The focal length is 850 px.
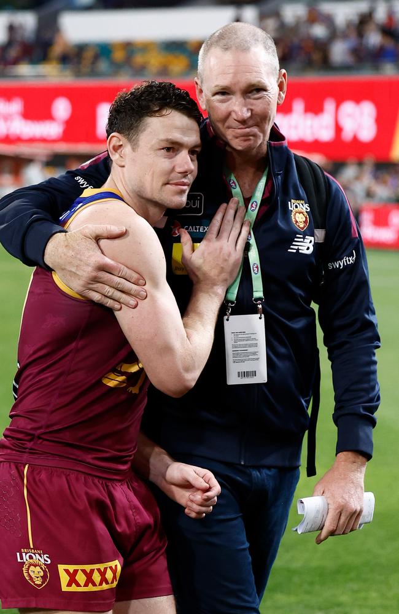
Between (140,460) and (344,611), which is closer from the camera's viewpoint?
(140,460)

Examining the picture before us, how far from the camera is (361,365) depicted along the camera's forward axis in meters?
2.85

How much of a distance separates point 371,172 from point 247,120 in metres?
21.3

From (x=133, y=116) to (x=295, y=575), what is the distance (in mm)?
2984

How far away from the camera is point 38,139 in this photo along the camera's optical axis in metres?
23.3

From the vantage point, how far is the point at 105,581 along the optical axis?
237cm

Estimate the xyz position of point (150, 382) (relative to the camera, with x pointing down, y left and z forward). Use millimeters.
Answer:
(240, 158, 2699)

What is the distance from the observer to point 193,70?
69.4 feet

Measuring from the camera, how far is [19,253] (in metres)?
2.64

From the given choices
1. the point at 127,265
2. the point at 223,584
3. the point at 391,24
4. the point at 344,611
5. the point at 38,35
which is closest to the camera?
the point at 127,265

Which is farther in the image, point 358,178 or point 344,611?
point 358,178

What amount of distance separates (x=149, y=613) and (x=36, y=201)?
1.37 metres

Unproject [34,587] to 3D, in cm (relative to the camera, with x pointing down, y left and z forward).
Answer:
(78, 46, 235)

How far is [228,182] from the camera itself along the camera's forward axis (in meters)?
2.86

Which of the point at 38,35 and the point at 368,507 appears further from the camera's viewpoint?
the point at 38,35

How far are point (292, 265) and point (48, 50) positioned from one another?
26.4 m

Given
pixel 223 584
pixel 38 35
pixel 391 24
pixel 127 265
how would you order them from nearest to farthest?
pixel 127 265
pixel 223 584
pixel 391 24
pixel 38 35

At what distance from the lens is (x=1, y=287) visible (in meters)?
13.7

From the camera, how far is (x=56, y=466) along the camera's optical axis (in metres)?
2.38

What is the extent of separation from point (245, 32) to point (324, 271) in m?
0.84

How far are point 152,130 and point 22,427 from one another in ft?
3.10

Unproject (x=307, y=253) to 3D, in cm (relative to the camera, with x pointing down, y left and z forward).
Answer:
(-18, -36, 284)

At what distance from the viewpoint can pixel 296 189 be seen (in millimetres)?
2906
